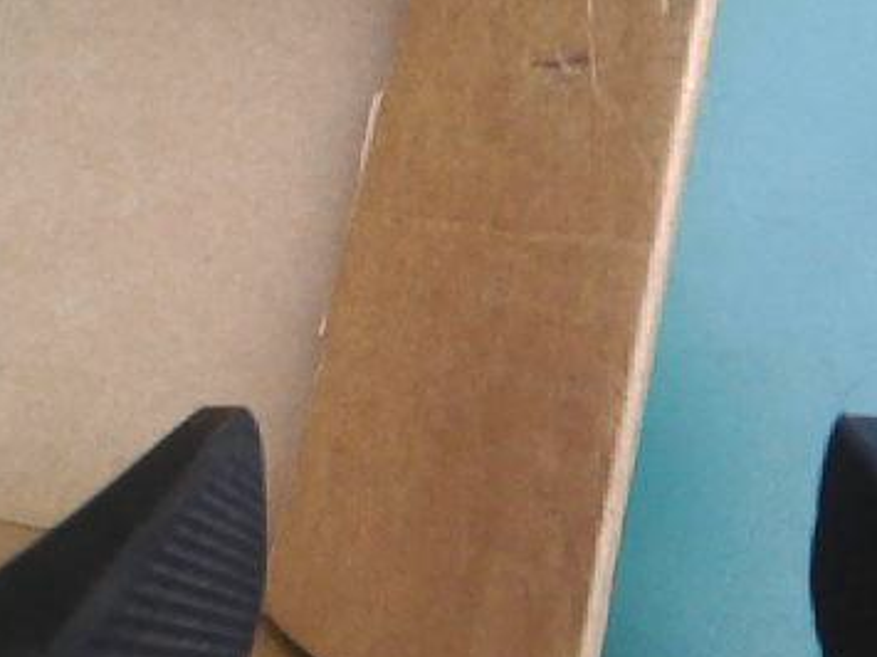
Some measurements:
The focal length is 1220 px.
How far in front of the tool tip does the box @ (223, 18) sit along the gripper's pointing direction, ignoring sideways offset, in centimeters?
Approximately 20.7 centimeters.
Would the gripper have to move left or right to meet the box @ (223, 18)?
I'd say left.
